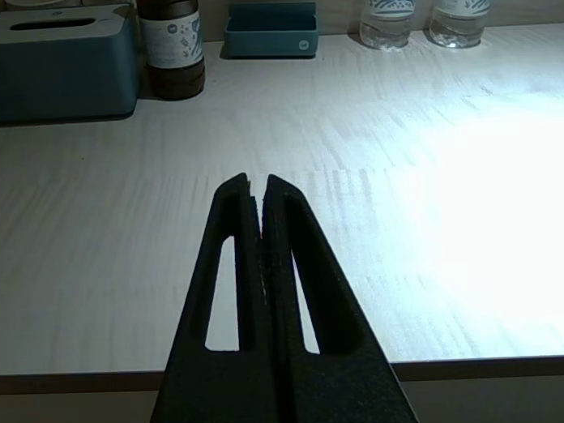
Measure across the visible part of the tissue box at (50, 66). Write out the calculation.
True size ≈ 12.3 cm
Opposite edges: (46, 9), (54, 121)
Size in the image = √((54 − 46)² + (121 − 9)²) = 112 px
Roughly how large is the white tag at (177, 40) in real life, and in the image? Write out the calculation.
True size ≈ 5.8 cm
Opposite edges: (145, 44), (201, 38)
Size in the image = √((201 − 145)² + (44 − 38)²) = 56 px
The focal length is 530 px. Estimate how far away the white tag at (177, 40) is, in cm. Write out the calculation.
Distance from the camera = focal length × true size ÷ size in the image = 530 × 5.8 ÷ 56 = 54.9 cm
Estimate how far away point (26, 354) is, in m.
0.32
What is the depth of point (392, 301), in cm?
34.1
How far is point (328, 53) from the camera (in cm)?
66.6
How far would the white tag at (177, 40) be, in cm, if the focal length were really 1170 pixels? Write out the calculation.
Distance from the camera = focal length × true size ÷ size in the image = 1170 × 5.8 ÷ 56 = 121.2 cm
